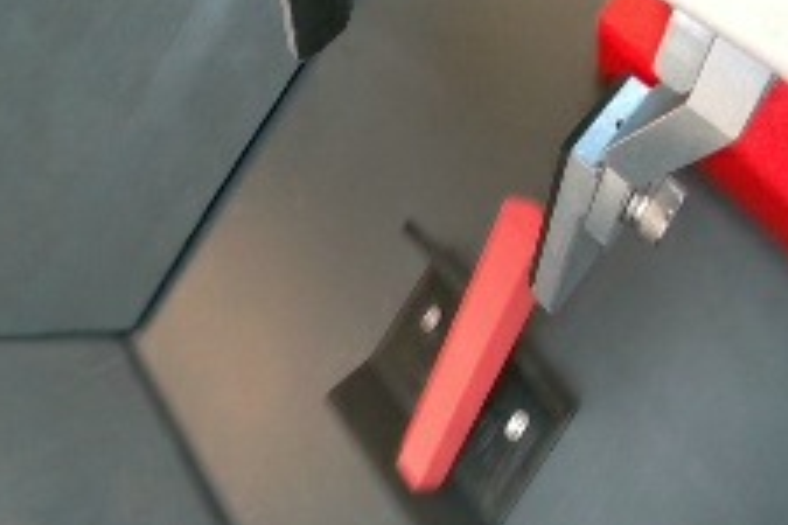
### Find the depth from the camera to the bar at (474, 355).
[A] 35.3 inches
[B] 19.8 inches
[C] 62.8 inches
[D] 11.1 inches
D

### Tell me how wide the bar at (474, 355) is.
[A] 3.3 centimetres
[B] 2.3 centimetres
A

